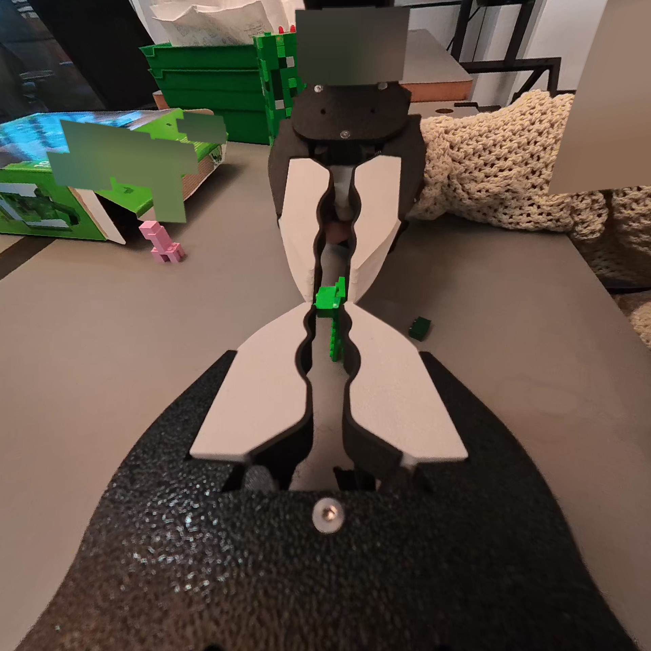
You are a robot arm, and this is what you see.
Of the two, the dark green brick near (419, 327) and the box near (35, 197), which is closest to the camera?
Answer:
the dark green brick
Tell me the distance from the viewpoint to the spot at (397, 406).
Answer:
3.0 inches
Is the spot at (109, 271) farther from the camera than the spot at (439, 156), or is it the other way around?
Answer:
the spot at (109, 271)
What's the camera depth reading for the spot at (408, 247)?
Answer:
10.7 inches
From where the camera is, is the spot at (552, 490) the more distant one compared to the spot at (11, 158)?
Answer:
nope
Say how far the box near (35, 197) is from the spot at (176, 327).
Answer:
8.9 inches
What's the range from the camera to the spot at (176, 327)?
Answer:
8.8 inches
